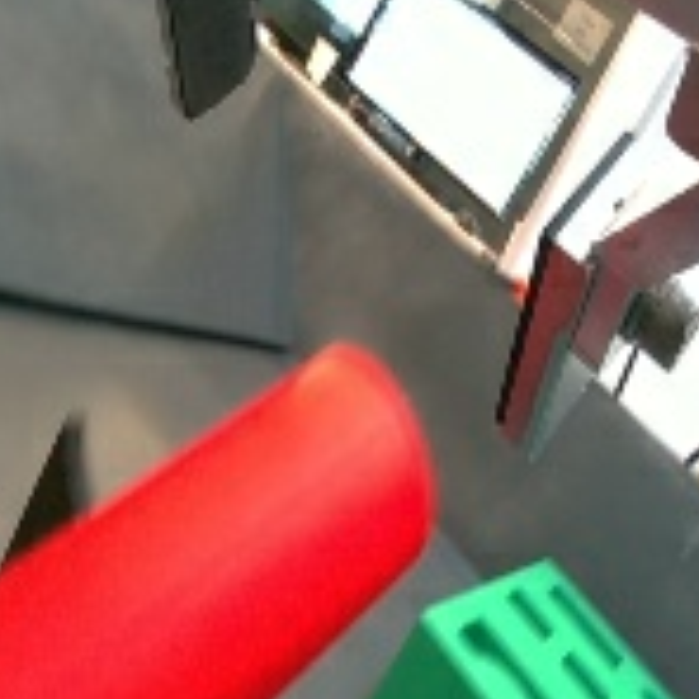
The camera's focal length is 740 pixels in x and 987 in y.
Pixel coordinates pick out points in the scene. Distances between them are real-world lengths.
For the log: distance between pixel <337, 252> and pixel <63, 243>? My estimate is 28.0 centimeters.
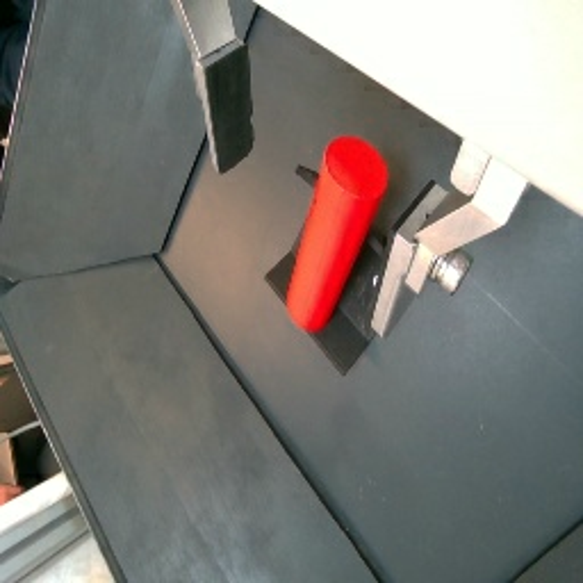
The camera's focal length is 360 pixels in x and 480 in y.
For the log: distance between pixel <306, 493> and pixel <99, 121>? My estimate is 42.9 centimeters.
